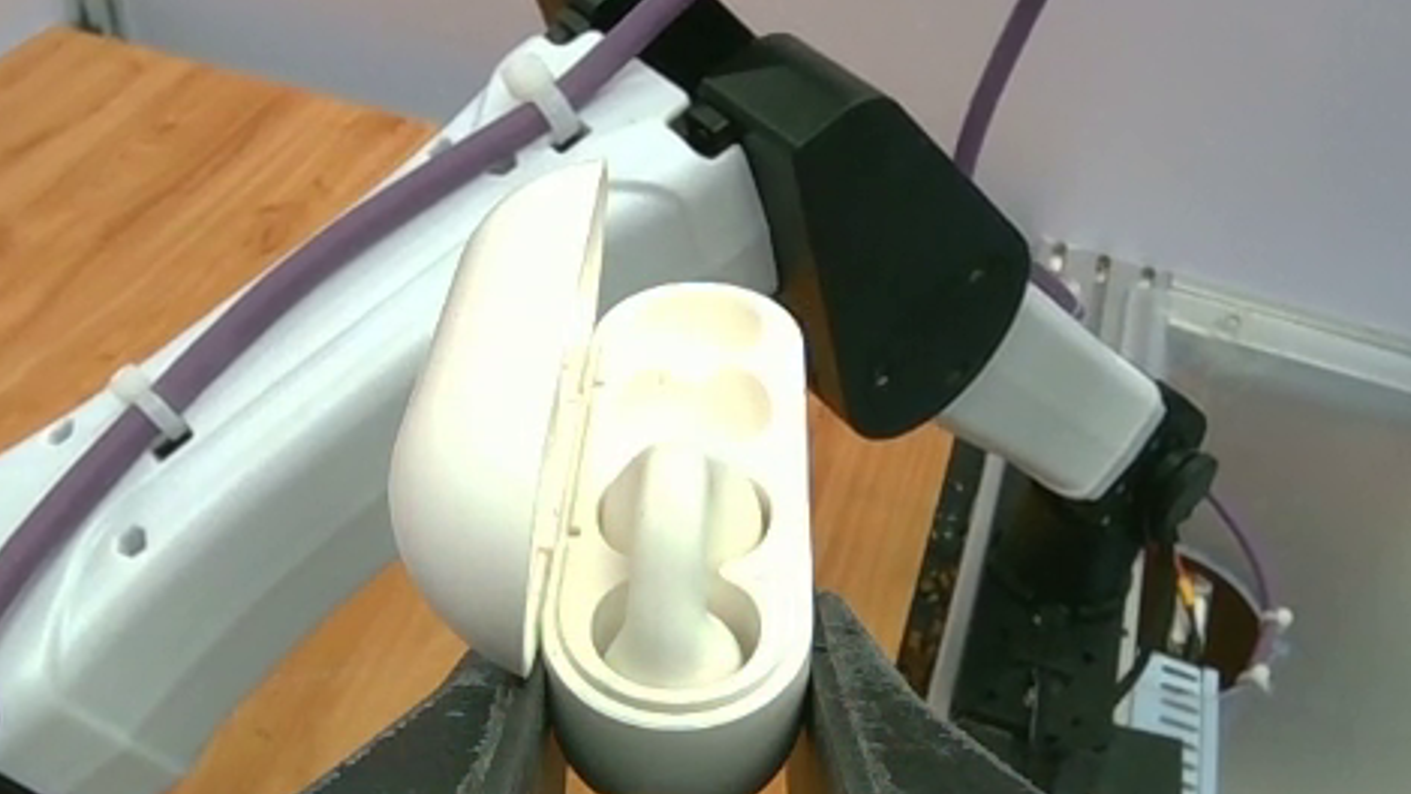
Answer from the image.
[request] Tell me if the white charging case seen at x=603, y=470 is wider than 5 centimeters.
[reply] no
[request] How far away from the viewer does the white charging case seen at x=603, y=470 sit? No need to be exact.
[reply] 12 centimeters
